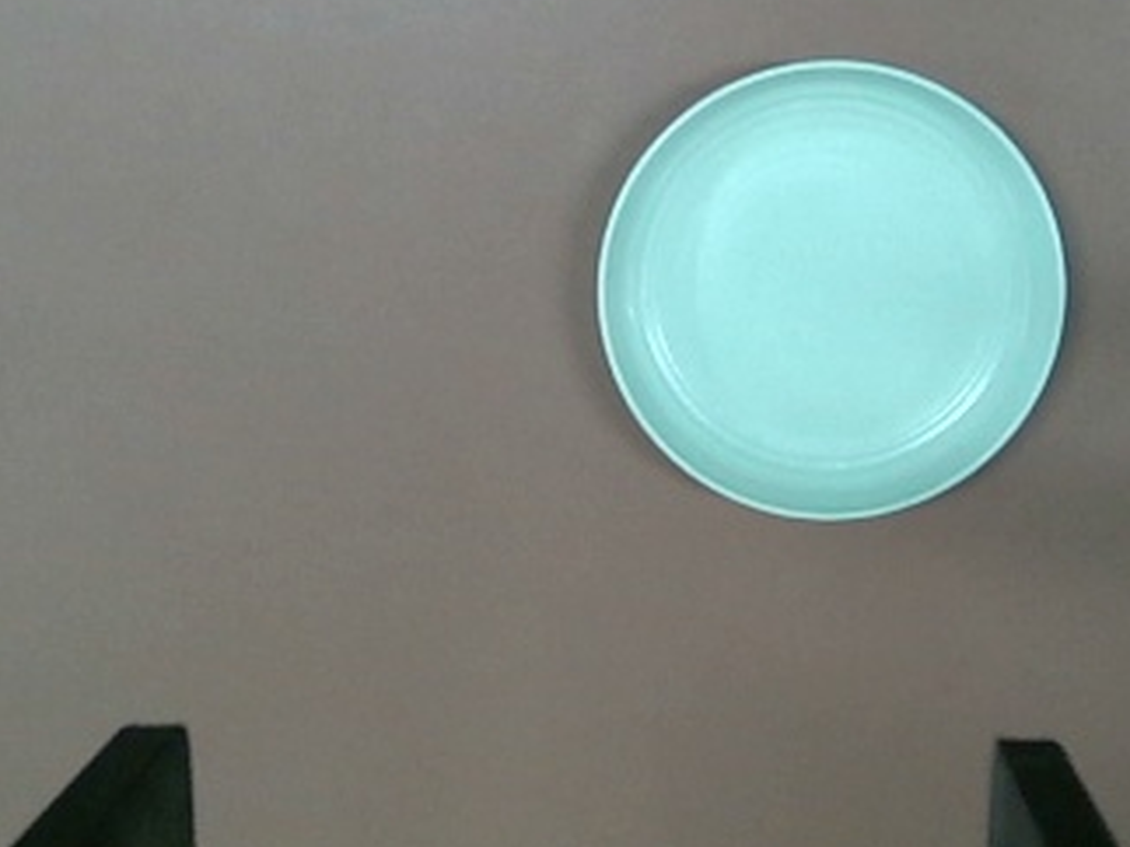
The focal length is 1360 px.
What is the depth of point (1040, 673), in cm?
63.2
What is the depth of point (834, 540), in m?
0.63
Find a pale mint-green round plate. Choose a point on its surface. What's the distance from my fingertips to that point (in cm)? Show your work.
Where the fingertips would meet: at (594, 807), depth ≈ 16.4 cm
Pale mint-green round plate: at (834, 253), depth ≈ 60.1 cm
Forward = object depth − fingertip depth = 60.1 − 16.4 = 43.7 cm
Right of the fingertips ≈ 7.9 cm
Down from the fingertips ≈ -8.0 cm
Total distance = √(forward² + right² + down²) = √(43.7² + 7.9² + (-8.0)²) = 45.1 cm
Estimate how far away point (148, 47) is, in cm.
60.6
